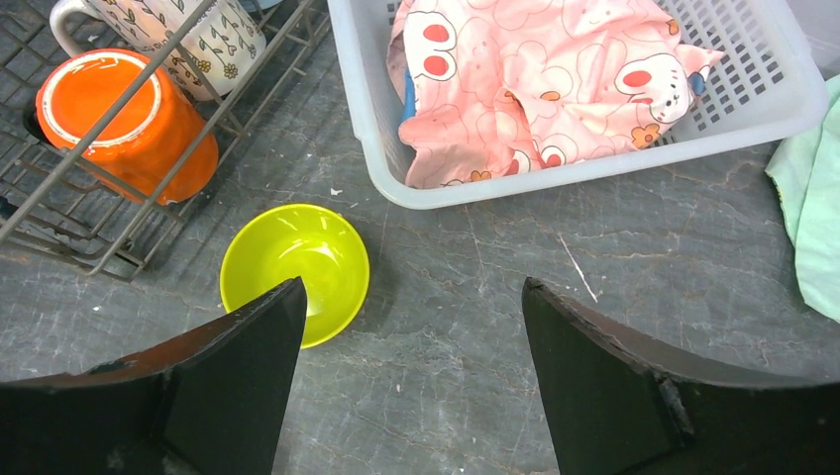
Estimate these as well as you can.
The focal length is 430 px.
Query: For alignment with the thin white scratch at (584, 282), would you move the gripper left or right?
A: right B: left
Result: A
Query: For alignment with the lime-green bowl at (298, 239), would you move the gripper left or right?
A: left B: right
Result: A
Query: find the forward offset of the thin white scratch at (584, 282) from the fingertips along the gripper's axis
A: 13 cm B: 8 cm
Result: A
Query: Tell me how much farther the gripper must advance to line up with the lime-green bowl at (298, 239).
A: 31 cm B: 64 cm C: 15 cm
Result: C
